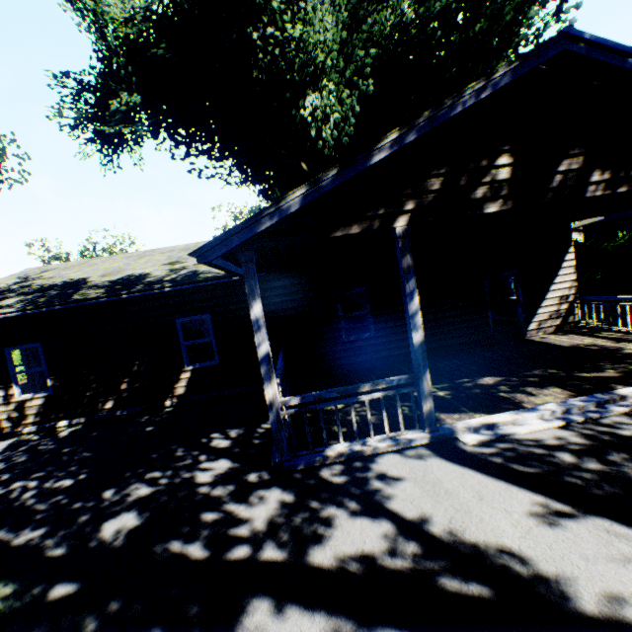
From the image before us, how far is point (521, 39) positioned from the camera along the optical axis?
12461 mm

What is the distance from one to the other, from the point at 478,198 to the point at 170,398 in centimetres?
967

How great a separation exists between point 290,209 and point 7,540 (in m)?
6.31

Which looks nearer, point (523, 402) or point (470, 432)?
point (470, 432)

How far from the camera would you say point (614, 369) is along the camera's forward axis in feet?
22.2

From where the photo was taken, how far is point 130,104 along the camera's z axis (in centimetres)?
1625

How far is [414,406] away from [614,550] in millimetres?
2708

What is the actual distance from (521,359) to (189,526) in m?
8.47

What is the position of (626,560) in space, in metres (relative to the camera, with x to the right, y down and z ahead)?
(2.79, 2.20, 2.84)

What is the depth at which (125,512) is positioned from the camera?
4.82 m

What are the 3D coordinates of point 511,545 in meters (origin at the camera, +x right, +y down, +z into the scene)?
(1.96, 2.31, 3.18)

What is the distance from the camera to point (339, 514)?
400cm

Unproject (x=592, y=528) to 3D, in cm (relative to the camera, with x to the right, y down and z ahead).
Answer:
(281, 216, 321)

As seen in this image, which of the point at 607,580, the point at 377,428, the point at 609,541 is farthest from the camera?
the point at 377,428

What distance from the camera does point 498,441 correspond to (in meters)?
5.02

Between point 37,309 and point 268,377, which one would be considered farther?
point 37,309

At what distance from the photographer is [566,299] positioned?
10664mm

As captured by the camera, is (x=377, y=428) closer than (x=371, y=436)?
No

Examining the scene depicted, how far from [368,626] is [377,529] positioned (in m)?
1.05

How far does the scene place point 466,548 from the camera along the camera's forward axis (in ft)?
10.6

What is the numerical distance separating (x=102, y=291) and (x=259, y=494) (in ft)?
23.6

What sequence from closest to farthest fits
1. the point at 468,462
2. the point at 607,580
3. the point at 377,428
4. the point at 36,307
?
1. the point at 607,580
2. the point at 468,462
3. the point at 377,428
4. the point at 36,307

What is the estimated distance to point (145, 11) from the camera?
18.2m
